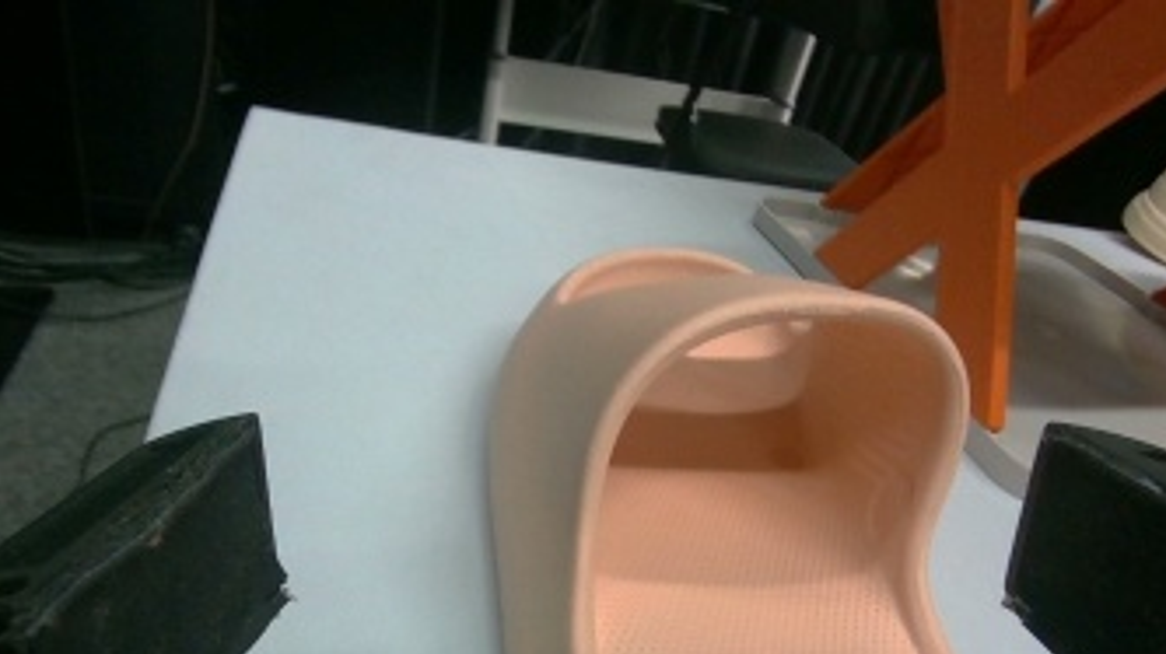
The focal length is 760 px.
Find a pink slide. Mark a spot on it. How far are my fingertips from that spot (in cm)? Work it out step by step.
Where the fingertips would meet: at (635, 470), depth ~ 11.4 cm
Pink slide: at (740, 578), depth ~ 19.9 cm
Forward = object depth - fingertip depth = 19.9 - 11.4 = 8.5 cm
Right of the fingertips ~ 3.5 cm
Down from the fingertips ~ 3.4 cm
Total distance = sqrt(forward**2 + right**2 + down**2) = sqrt(8.5**2 + 3.5**2 + 3.4**2) = 9.8 cm
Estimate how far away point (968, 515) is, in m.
0.25
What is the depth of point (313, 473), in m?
0.21
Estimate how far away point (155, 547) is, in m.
0.07
